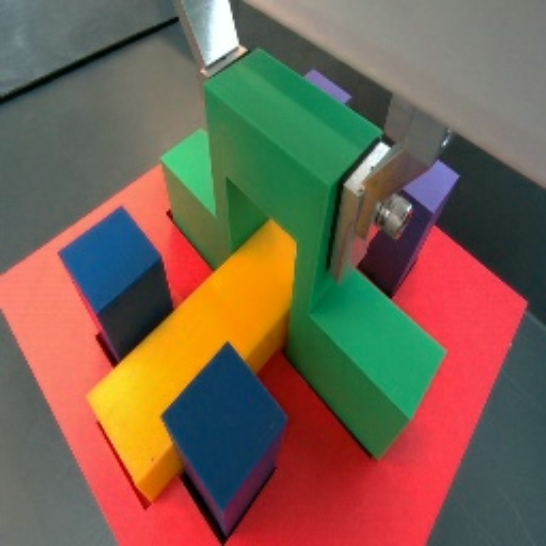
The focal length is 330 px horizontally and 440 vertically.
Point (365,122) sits 11.5 centimeters from the camera.
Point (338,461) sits 15.8 centimeters from the camera.
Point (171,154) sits 18.8 centimeters from the camera.
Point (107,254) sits 13.5 centimeters from the camera.
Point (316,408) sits 16.9 centimeters from the camera.
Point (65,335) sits 17.6 centimeters from the camera.
